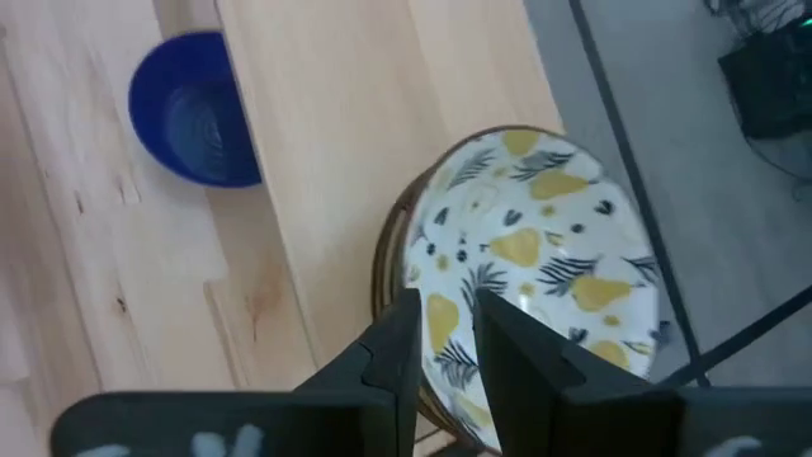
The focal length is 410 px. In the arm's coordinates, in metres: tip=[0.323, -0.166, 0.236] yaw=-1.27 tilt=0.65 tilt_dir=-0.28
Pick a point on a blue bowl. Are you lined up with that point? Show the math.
Blue bowl: pixel (187, 118)
Spot straight below the gripper: (352, 301)
Offset right in the picture ~ -0.095 m
Offset up in the picture ~ 0.137 m
Picture right, in the arm's axes = (cos(yaw), sin(yaw)) = (cos(-1.27), sin(-1.27)) = (0.296, -0.955)
Picture up, in the arm's axes = (-sin(yaw), cos(yaw)) = (0.955, 0.296)
Move = offset right * picture right + offset up * picture up = -0.095 * (0.296, -0.955) + 0.137 * (0.955, 0.296) = (0.103, 0.131) m
Goal = tip + move = (0.323, -0.166) + (0.103, 0.131) = (0.426, -0.035) m
Distance to move = sqrt(0.103**2 + 0.131**2) = 0.167 m
Lined up (within 0.02 m)? 0.167 >= 0.02, so no
